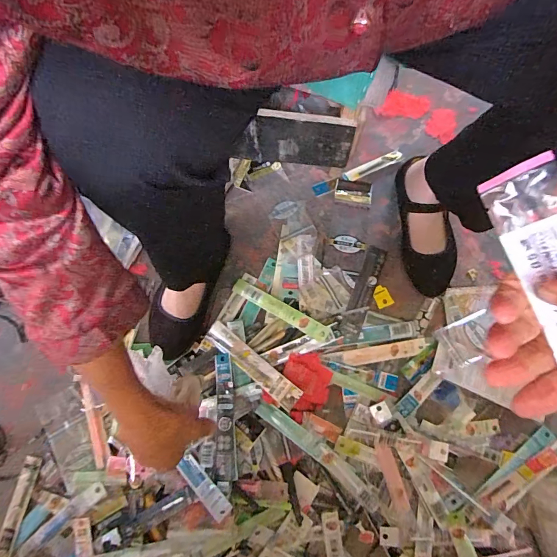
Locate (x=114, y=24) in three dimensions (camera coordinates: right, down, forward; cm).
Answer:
(-6.5, -10.1, 14.2)

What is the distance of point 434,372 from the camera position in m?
0.563

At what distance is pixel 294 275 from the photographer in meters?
0.605

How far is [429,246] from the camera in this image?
0.569m

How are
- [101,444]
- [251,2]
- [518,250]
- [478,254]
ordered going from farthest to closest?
[478,254], [101,444], [518,250], [251,2]

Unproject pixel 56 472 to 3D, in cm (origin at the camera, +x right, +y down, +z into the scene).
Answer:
(-33.4, 29.2, 53.8)

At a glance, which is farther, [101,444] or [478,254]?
[478,254]

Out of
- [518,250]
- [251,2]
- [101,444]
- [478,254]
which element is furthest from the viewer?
[478,254]

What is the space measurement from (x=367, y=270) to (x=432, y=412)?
247mm

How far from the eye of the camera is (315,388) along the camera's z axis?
53.9 cm

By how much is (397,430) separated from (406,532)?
150 millimetres

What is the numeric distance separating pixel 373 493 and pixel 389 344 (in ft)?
0.733

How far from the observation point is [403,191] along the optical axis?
1.967 feet

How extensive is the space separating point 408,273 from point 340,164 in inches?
8.55

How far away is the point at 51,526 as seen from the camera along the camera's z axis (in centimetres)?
52.3

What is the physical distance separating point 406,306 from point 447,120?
0.356 metres

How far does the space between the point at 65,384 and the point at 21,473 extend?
146 mm

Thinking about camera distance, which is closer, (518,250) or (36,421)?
(518,250)

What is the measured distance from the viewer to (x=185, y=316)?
0.550m

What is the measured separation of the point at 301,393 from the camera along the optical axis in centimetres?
53.3

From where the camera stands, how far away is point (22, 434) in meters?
0.558

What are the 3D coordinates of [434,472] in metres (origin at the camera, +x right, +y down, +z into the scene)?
(0.235, 0.292, 0.538)
